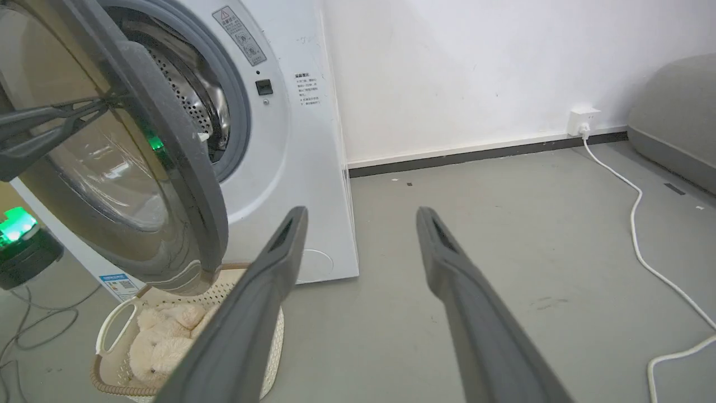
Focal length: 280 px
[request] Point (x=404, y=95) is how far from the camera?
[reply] 91.4 centimeters
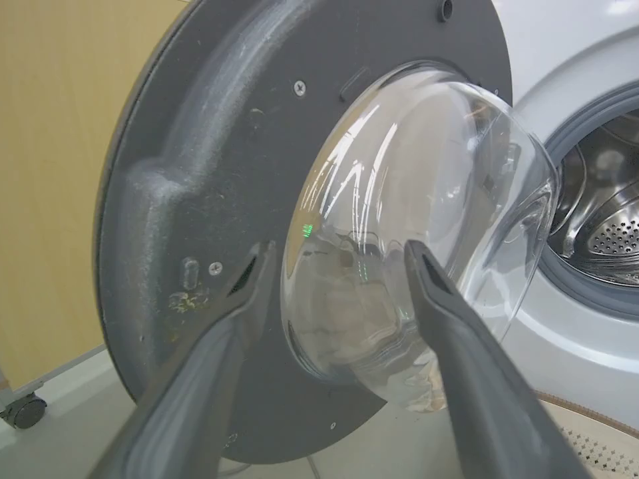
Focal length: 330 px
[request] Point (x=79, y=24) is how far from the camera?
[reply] 51.0 centimeters
